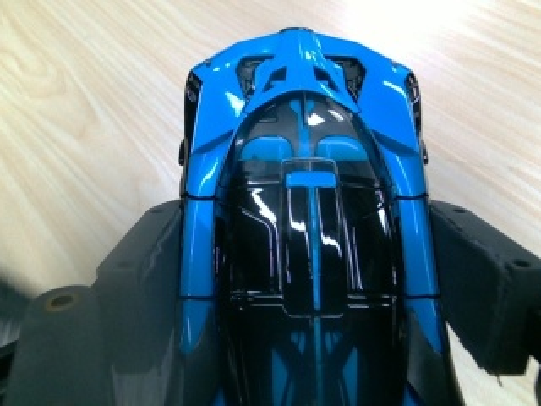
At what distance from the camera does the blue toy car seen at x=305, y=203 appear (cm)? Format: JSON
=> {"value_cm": 7.9}
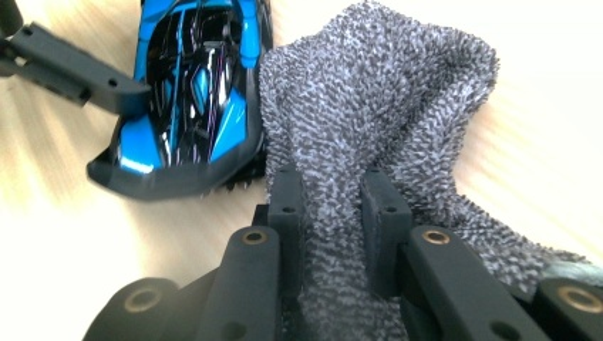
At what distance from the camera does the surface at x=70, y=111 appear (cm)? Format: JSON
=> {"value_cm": 17.5}
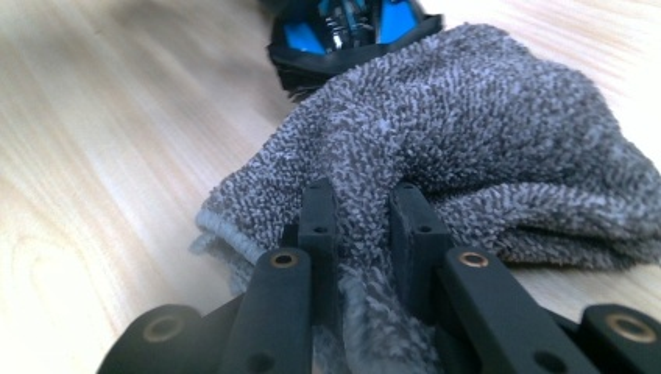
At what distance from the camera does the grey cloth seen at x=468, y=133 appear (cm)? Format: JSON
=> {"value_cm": 9.0}
